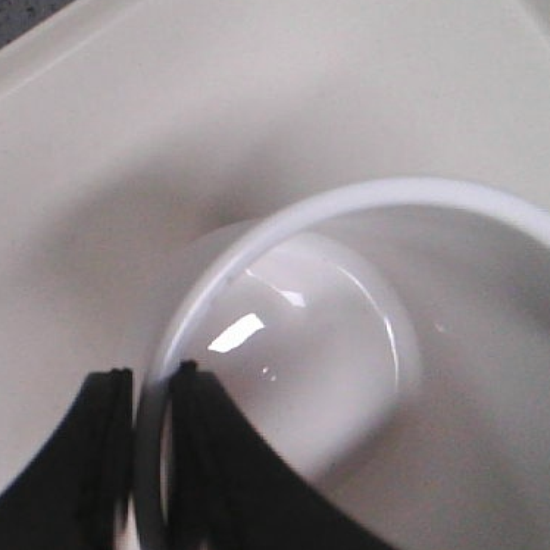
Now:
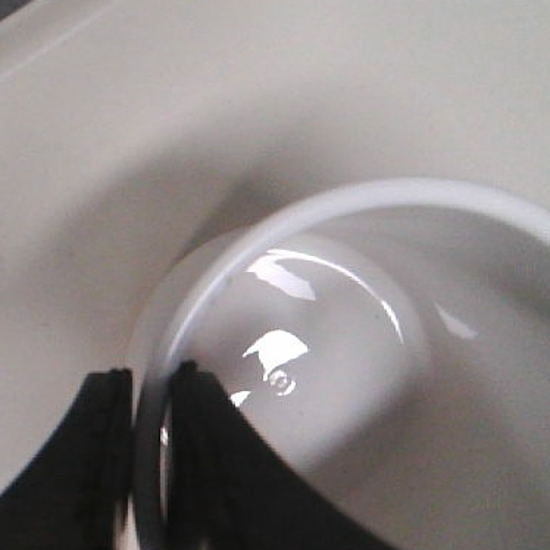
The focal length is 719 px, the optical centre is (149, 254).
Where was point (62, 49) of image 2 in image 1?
[64, 64]
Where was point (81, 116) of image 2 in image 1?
[81, 121]
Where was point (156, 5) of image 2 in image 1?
[144, 26]
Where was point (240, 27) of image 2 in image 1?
[216, 43]
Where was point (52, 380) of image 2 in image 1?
[58, 345]
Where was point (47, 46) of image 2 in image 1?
[52, 62]
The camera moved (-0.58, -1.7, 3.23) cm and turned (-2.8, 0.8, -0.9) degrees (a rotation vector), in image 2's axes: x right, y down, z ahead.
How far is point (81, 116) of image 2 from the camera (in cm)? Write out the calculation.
In image 1: (81, 121)
Lens distortion: small
Without the rotation = (81, 121) rotated by (2.8, -0.8, 0.9) degrees = (72, 83)
Parallax in y = 83 - 116 = -33 px
Pixels from centre = 83 - 254 = -171 px
Depth = (focal length * move down - pixels from centre * move ahead) / parallax = (719 * (-1.7) - (-171) * 3.23) / (-33) = (-1222.3 - (-552.33)) / (-33) = -669.97 / (-33) = 20.3 cm
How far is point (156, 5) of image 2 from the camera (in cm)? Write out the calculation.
In image 1: (144, 26)
Lens distortion: small
Without the rotation = (144, 26) rotated by (2.8, -0.8, 0.9) degrees = (138, -13)
Parallax in x = 138 - 156 = -18 px
Pixels from centre = 138 - 149 = -11 px
Depth = (focal length * move right - pixels from centre * move ahead) / parallax = (719 * (-0.58) - (-11) * 3.23) / (-18) = (-417.02 - (-35.53)) / (-18) = -381.49 / (-18) = 21.2 cm
